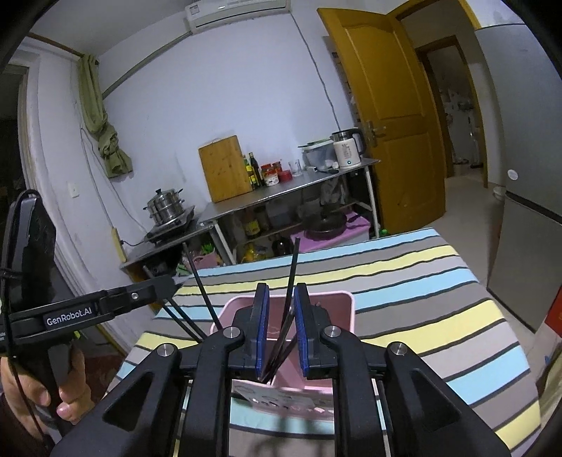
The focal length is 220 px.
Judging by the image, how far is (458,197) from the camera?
183.0cm

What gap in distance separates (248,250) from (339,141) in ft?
3.35

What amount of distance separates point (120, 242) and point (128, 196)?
484 mm

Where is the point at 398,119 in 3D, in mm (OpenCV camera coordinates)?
(883, -863, 1253)

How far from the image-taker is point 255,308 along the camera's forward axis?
0.319ft

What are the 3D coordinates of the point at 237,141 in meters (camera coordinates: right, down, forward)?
(-0.298, -0.677, 1.429)

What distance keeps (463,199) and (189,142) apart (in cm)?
277.7

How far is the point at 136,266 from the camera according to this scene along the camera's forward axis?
1266 millimetres

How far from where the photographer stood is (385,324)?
0.938 ft

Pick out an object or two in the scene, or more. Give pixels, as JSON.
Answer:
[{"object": "black chopstick", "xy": [293, 267]}]

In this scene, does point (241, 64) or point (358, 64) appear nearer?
point (358, 64)

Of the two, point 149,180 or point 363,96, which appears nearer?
point 363,96

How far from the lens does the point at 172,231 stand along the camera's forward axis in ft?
3.92

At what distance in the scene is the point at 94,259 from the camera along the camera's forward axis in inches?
36.59

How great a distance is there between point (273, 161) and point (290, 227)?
0.52 m

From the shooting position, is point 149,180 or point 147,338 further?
point 149,180

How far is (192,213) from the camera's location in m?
1.42

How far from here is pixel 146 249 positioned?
4.061 feet
